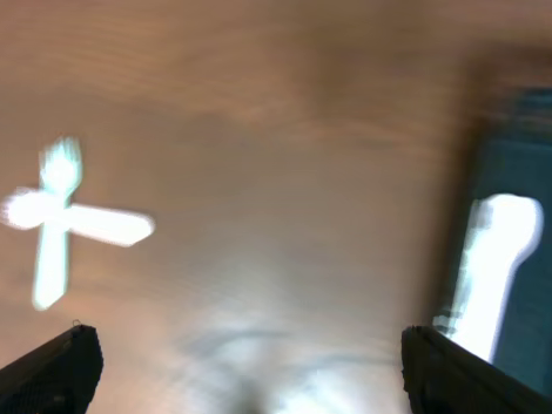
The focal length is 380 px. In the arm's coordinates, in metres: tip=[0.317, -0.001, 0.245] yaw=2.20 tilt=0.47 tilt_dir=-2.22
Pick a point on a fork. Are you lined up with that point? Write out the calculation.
Fork: at (60, 157)
Where the gripper would land: (285, 248)
Error right in the image ≈ -0.226 m
Error up in the image ≈ 0.087 m
Image right, in the arm's axes = (cos(yaw), sin(yaw)) = (cos(2.20), sin(2.20)) = (-0.589, 0.808)
Image up, in the arm's axes = (-sin(yaw), cos(yaw)) = (-0.808, -0.589)
Move = error right × image right + error up × image up = -0.226 × (-0.589, 0.808) + 0.087 × (-0.808, -0.589) = (0.063, -0.234) m
New position = tip + move = (0.317, -0.001) + (0.063, -0.234) = (0.380, -0.235) m
Length of the move = √(0.063² + (-0.234)²) = 0.242 m
Lined up (within 0.02 m)? 0.242 ≥ 0.02, so no
